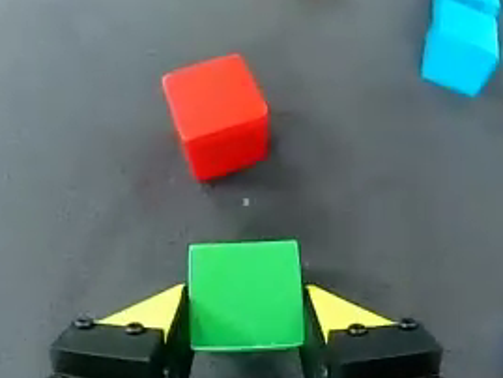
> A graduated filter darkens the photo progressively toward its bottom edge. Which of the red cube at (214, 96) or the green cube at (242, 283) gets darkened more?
the green cube
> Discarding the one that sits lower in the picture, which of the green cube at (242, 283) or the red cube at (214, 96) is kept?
the red cube
